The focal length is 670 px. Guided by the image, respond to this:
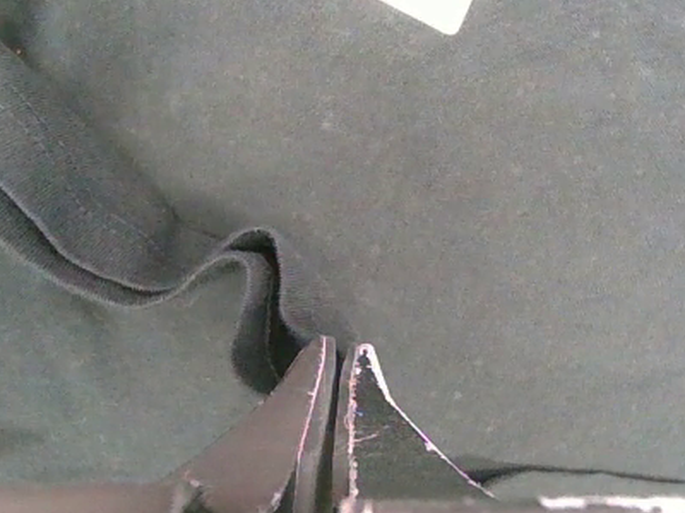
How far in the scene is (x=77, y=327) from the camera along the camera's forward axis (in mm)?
192

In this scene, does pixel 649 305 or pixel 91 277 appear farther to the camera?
pixel 649 305

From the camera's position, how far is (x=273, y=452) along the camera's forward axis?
86 millimetres

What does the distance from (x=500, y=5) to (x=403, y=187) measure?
0.195 ft

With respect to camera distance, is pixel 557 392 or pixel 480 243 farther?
pixel 557 392

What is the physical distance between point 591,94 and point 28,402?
191mm

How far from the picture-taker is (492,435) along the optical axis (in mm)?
232

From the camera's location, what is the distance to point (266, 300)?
0.624 ft

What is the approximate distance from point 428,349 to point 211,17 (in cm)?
12.0

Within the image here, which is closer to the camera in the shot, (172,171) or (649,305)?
(172,171)

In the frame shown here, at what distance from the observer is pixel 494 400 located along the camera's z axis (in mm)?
228

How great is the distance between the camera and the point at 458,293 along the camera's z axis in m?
0.213

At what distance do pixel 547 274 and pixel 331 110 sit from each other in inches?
3.54

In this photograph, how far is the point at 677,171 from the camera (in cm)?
21.6

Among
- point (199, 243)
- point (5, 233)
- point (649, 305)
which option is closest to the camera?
point (5, 233)

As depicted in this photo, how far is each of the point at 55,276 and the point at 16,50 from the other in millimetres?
57

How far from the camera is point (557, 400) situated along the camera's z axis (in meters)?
0.234

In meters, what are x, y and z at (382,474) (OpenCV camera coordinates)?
(0.005, 0.025, 0.077)

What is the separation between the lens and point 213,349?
0.663ft

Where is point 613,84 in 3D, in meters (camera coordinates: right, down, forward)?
(0.085, -0.054, 0.202)

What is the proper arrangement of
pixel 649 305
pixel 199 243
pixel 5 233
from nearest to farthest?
pixel 5 233 → pixel 199 243 → pixel 649 305

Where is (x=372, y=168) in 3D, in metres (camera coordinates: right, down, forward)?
(0.009, -0.026, 0.196)

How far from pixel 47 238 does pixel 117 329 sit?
0.117ft
